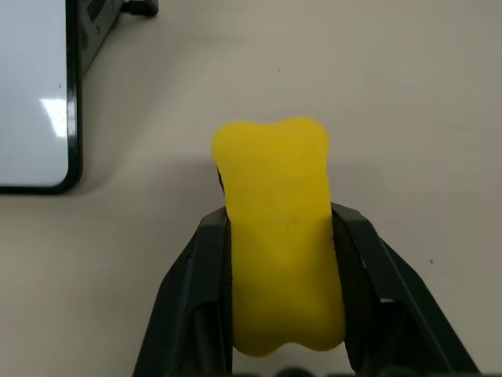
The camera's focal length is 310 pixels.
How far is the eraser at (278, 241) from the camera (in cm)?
8.6
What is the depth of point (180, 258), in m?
0.071
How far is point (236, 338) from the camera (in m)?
0.076
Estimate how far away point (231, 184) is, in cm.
8.9
